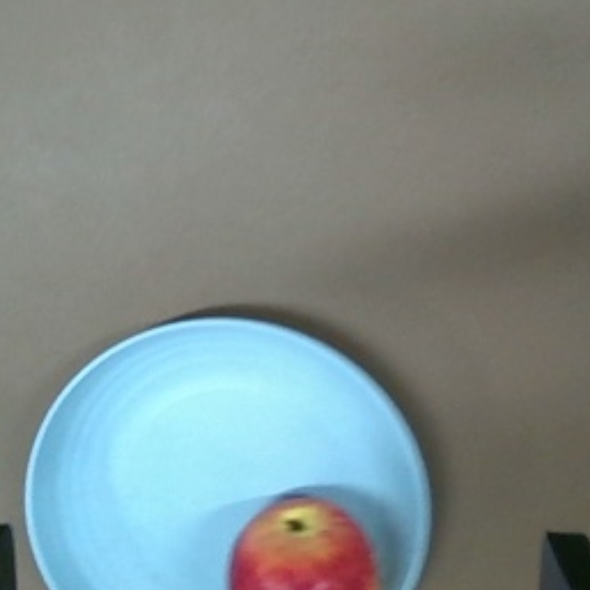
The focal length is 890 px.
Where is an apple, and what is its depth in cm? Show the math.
Pixel: (306, 577)
Endpoints: (230, 583), (377, 583)
Apparent size = 377 - 230 = 147 px
Physical size: about 6.7 cm
Depth = focal length * physical size / apparent size = 890 * 6.7 / 147 = 40.6 cm
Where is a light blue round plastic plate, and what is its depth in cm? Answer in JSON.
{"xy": [203, 421], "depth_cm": 44.7}
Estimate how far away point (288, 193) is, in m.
0.43
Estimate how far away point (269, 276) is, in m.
0.44
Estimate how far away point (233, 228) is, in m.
0.43
